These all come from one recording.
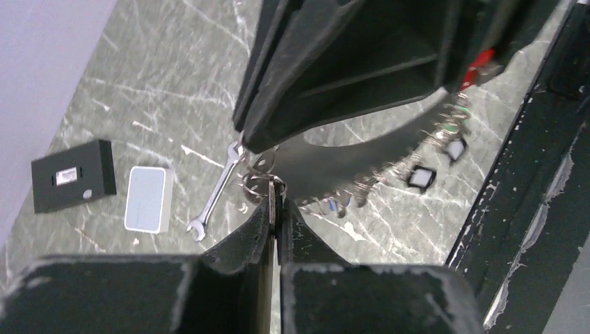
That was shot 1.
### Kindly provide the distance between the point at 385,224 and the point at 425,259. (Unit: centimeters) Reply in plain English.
About 6.6 cm, straight-line.

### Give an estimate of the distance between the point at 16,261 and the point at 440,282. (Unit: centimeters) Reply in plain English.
That's roughly 77.8 cm.

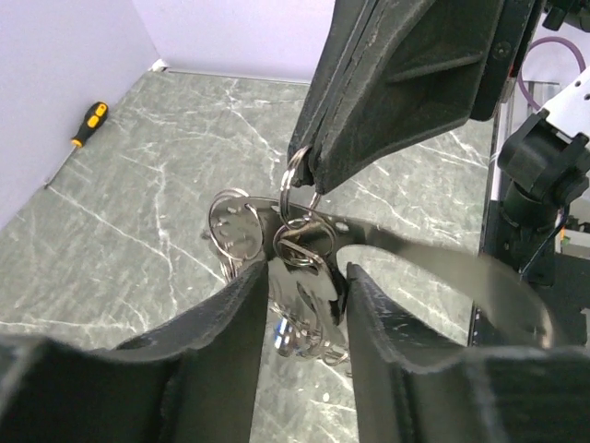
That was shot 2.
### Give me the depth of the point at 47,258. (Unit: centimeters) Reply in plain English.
Around 60.6 cm.

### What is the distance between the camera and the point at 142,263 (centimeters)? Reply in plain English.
The depth is 57.0 cm.

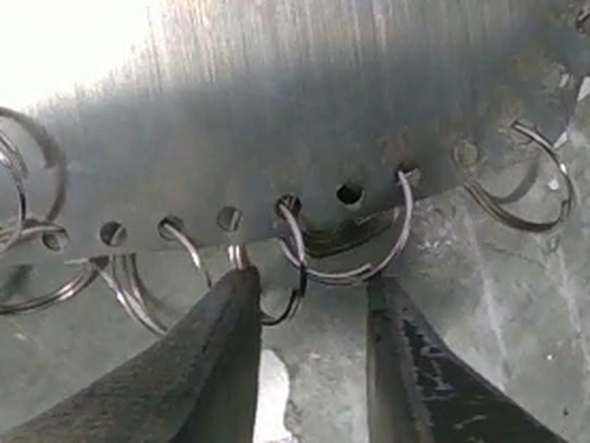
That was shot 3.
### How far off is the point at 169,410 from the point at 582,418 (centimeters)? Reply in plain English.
It comes to 11.0 cm.

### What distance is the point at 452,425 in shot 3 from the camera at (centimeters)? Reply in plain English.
8.5 cm or so.

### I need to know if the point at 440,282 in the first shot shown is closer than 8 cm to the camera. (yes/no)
yes

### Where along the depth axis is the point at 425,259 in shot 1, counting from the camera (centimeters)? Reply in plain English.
Approximately 39.0 cm.

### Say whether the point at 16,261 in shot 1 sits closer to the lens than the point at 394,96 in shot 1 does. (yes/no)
no

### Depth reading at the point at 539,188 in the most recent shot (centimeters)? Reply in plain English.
I'd say 16.0 cm.

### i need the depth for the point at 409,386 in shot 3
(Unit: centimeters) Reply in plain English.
The camera is 9.5 cm from the point at 409,386 in shot 3.

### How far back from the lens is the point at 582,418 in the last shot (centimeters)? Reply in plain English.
Roughly 17.5 cm from the viewpoint.

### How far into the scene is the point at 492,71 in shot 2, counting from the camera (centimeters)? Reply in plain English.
I'd estimate 14.0 cm.

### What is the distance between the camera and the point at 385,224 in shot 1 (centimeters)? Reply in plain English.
I'd say 40.8 cm.

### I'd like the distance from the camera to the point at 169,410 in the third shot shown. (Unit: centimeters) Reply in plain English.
I'd say 9.0 cm.

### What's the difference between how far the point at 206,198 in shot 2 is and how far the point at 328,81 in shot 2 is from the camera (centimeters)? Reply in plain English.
The point at 206,198 in shot 2 is farther by 51.7 cm.

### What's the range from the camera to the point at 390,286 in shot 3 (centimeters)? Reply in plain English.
About 14.7 cm from the camera.

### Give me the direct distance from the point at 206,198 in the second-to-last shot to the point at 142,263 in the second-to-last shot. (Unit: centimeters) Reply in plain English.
That's roughly 13.3 cm.

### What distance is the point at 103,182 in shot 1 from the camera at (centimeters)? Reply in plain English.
Estimated at 50.6 cm.

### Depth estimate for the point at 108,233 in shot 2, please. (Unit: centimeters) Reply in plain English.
61.2 cm, roughly.

